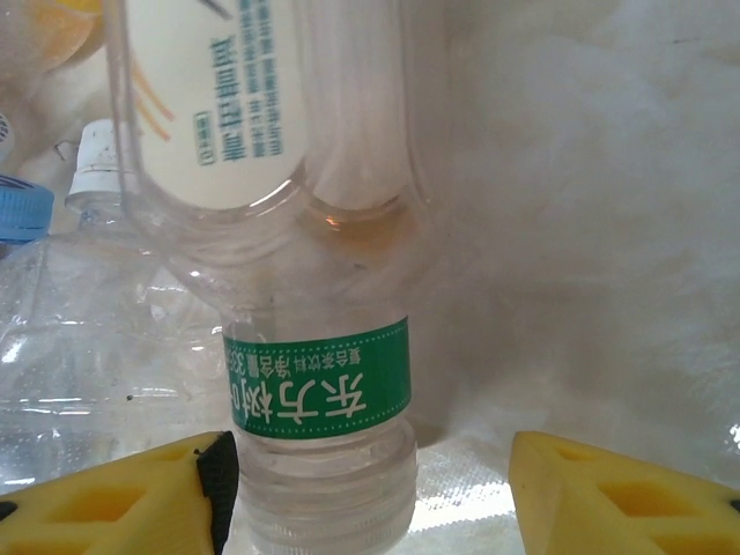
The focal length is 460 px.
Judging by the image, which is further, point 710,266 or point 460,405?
point 460,405

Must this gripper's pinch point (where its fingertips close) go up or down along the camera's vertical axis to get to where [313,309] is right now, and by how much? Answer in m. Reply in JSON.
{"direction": "up", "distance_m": 0.030}

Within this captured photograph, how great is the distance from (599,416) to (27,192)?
0.539 ft

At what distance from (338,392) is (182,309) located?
8.6 cm

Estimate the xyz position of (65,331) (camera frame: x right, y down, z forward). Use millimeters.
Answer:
(-116, 19, 171)

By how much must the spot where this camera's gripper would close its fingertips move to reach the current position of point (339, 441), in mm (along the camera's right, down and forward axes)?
(-7, -4, -5)

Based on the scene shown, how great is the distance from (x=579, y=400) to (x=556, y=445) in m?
0.030

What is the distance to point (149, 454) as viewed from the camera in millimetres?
79

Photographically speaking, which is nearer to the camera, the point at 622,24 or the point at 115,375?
the point at 622,24

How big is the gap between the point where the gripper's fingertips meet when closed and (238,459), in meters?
0.028

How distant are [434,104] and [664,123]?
52mm

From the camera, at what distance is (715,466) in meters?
0.098

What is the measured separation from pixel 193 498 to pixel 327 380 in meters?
0.029

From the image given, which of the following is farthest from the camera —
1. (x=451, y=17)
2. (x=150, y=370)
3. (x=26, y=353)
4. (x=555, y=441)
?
(x=26, y=353)

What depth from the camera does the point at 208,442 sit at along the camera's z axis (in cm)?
8.3

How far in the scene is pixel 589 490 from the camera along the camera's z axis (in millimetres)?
66

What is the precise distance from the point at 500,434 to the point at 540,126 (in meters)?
0.076

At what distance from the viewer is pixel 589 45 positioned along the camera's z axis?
0.103 m

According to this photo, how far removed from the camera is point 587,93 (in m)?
0.103

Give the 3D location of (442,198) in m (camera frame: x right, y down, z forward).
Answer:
(0.018, -0.022, 0.117)

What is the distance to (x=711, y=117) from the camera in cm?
9.5

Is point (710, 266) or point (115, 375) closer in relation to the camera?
point (710, 266)

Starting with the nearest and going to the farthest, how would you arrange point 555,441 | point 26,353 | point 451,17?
point 555,441 < point 451,17 < point 26,353

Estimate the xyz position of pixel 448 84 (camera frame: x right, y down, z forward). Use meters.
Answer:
(0.020, -0.050, 0.115)

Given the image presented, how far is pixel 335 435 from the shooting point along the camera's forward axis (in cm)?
8.7

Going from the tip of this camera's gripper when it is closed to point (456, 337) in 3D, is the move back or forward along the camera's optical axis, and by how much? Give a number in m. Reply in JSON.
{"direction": "forward", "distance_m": 0.024}

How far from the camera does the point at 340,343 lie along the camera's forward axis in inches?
3.34
